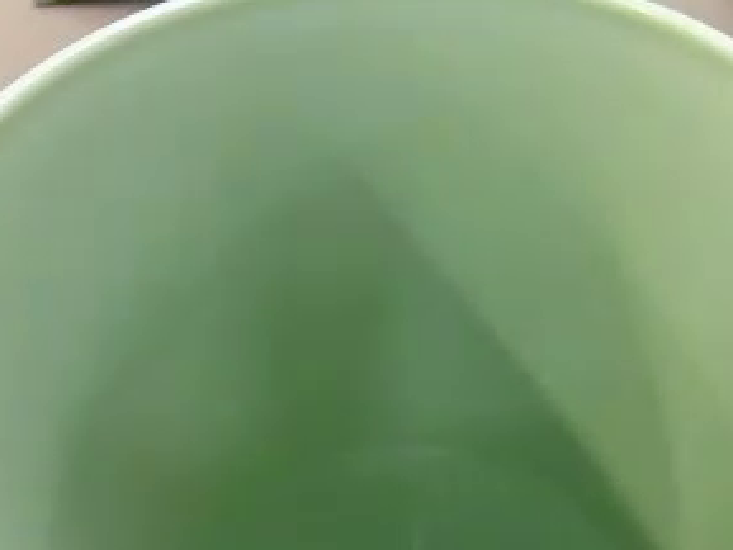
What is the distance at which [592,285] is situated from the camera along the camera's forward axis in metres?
0.14

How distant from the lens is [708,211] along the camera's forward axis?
0.12m

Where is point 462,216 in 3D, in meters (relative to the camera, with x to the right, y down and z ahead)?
(0.015, -0.009, 0.140)

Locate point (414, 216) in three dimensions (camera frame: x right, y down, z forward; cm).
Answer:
(0.7, -0.9, 14.1)

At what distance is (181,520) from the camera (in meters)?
0.15

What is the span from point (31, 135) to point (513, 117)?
0.07 meters

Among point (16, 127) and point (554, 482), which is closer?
point (16, 127)

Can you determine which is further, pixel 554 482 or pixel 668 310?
pixel 554 482

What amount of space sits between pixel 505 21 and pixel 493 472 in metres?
0.08

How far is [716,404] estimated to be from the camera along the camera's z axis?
12.4 centimetres

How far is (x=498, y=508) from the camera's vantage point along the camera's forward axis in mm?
169

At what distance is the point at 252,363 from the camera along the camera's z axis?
0.489 feet

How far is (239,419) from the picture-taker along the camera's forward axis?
152mm

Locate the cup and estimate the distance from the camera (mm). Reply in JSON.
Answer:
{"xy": [402, 424], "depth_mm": 164}

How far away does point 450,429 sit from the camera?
164 mm

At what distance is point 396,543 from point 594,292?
7.3 centimetres

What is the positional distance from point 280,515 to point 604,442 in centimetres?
6.2

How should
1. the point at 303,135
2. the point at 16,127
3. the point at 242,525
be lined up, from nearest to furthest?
1. the point at 16,127
2. the point at 303,135
3. the point at 242,525
